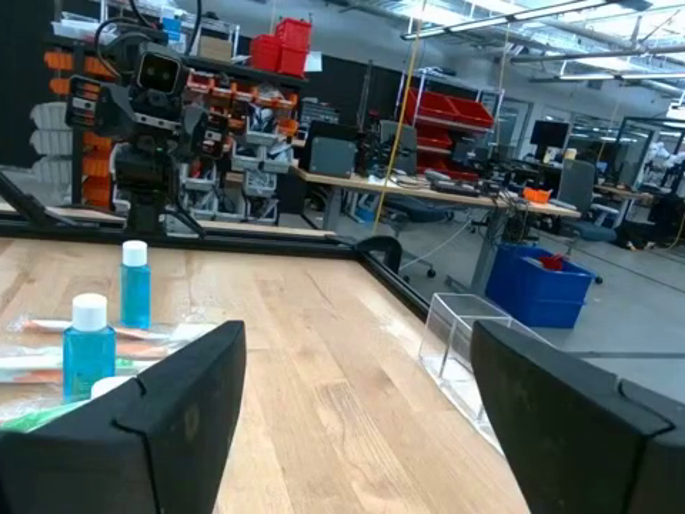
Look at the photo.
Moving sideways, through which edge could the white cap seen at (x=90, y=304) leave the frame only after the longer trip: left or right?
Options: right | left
right
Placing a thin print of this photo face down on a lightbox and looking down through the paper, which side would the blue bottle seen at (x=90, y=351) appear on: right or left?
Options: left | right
right
